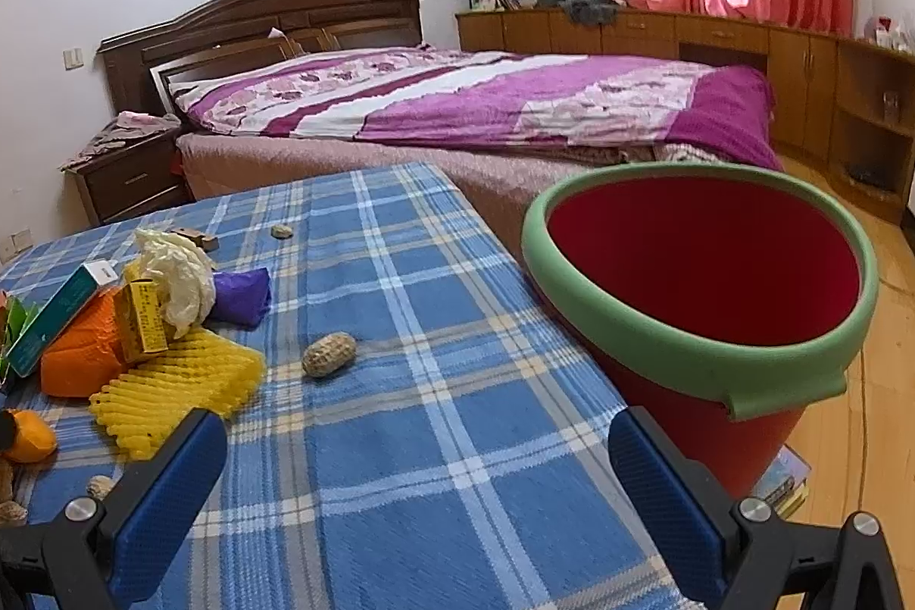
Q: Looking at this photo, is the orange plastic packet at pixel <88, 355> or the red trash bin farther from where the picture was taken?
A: red trash bin
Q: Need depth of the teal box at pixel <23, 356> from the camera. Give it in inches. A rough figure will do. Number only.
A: 8
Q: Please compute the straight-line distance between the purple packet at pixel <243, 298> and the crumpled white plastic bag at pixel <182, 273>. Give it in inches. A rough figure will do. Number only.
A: 2
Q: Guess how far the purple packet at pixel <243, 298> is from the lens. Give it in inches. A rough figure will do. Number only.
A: 11
